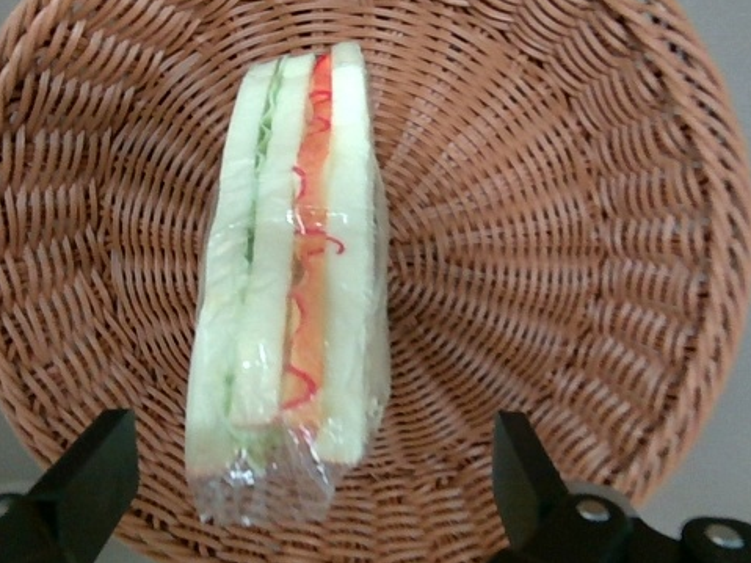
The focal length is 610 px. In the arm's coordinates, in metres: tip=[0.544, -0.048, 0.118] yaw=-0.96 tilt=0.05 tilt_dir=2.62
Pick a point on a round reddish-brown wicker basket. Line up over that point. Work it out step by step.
Round reddish-brown wicker basket: pixel (565, 218)
Where the gripper would land: (319, 420)
Gap right in the picture ≈ 0.092 m
Gap up in the picture ≈ 0.036 m
Picture right, in the arm's axes = (cos(yaw), sin(yaw)) = (cos(-0.96), sin(-0.96)) = (0.574, -0.819)
Picture up, in the arm's axes = (-sin(yaw), cos(yaw)) = (0.819, 0.574)
Move = gap right × picture right + gap up × picture up = 0.092 × (0.574, -0.819) + 0.036 × (0.819, 0.574) = (0.082, -0.055) m
Target = tip + move = (0.544, -0.048) + (0.082, -0.055) = (0.626, -0.103) m
Length of the move = √(0.082² + (-0.055)²) = 0.099 m
Lined up already (within 0.02 m)? 0.099 ≥ 0.02, so no
